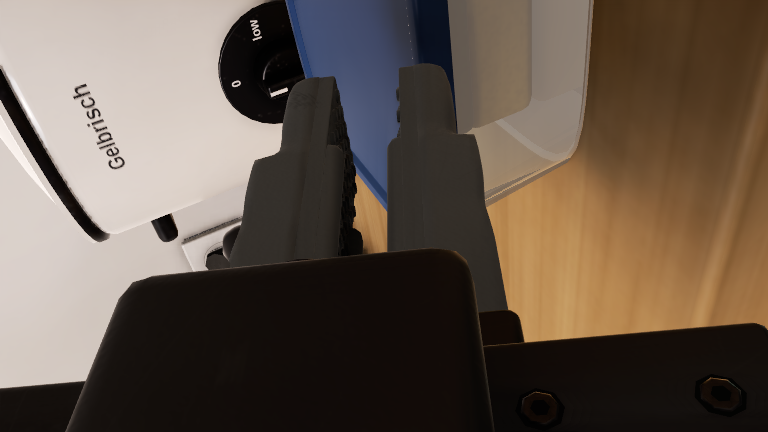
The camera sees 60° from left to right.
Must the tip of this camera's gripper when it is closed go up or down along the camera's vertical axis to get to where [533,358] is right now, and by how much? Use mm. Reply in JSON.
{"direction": "down", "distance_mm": 38}

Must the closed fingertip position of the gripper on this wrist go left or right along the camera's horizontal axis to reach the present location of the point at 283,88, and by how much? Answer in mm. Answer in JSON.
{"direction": "left", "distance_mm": 51}

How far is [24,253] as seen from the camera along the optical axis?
29.51 inches

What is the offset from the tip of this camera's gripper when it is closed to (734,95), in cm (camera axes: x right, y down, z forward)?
(8.5, -0.7, 0.1)

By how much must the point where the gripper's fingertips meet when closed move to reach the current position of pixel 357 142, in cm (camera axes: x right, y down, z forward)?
(-0.8, -0.7, 10.4)

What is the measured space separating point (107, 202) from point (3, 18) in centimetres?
11.2

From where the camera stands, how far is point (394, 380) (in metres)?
0.047

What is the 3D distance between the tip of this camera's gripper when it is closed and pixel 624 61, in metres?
0.081

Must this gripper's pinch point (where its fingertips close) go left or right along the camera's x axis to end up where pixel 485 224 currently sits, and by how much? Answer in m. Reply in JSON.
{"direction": "right", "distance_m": 0.018}

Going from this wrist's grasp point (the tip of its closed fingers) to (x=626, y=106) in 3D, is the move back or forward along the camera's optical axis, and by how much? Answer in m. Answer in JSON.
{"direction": "forward", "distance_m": 0.039}

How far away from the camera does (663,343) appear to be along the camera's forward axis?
0.072m

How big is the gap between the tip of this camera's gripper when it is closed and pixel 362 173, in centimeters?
10.9

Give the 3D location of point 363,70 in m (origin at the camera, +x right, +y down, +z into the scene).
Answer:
(-0.007, -0.048, 0.218)

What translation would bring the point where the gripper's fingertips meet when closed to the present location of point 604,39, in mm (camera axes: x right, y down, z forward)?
(66, -29, 36)

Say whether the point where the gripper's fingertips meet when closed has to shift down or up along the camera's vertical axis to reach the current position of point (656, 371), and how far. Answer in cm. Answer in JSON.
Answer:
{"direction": "down", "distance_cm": 3.8}

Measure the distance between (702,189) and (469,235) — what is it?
108 mm

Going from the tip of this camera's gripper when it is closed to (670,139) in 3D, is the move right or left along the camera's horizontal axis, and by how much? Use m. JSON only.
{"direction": "right", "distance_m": 0.081}

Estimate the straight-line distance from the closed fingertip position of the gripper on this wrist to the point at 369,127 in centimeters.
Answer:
8.1

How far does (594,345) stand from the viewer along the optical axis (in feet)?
0.238
